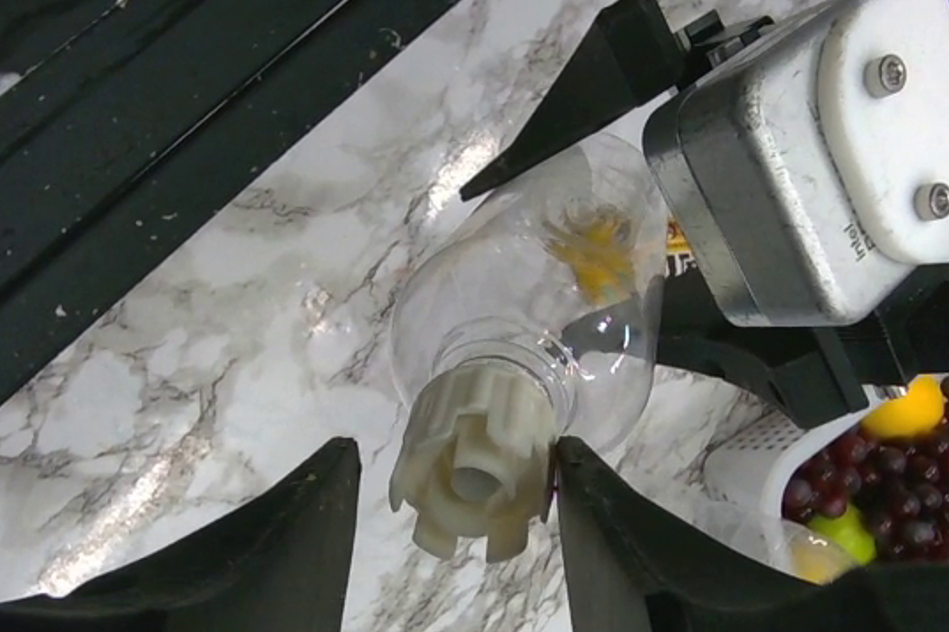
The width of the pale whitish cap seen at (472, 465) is 3 cm.
